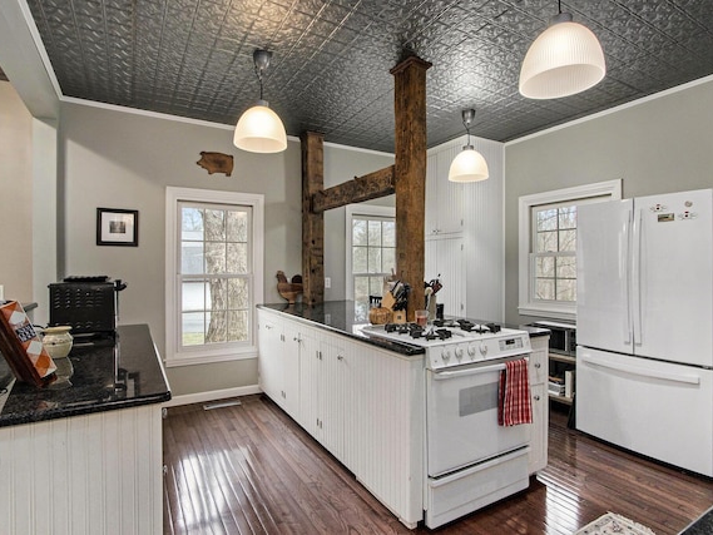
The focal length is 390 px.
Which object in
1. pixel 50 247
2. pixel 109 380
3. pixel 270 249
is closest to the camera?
pixel 109 380

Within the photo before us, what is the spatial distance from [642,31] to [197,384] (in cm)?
443

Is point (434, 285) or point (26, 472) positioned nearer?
point (26, 472)

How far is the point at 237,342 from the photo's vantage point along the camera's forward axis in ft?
13.4

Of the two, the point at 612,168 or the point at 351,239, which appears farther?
the point at 351,239

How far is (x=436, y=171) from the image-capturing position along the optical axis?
15.3ft

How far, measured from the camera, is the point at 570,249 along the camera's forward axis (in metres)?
4.03

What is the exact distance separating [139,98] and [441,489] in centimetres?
369

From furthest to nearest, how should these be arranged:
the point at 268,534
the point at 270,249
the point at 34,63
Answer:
the point at 270,249, the point at 34,63, the point at 268,534

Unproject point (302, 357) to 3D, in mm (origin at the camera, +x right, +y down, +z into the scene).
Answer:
(-430, 715, 3115)

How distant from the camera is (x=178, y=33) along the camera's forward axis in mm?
2400

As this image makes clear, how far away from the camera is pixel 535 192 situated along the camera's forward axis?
4.23 metres

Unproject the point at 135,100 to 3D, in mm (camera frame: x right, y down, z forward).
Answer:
(-1917, -1447, 3378)

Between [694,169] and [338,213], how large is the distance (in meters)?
3.22

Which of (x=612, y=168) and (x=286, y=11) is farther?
(x=612, y=168)

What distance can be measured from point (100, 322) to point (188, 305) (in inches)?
59.3

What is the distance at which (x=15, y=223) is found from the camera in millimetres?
3161

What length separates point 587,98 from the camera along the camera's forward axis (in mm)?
3395

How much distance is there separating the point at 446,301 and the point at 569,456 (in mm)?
1928

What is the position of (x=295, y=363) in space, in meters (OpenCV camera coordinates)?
(-0.51, 0.80, 3.25)

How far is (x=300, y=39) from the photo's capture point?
8.13ft

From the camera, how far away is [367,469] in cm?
234

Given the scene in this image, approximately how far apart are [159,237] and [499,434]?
326 cm
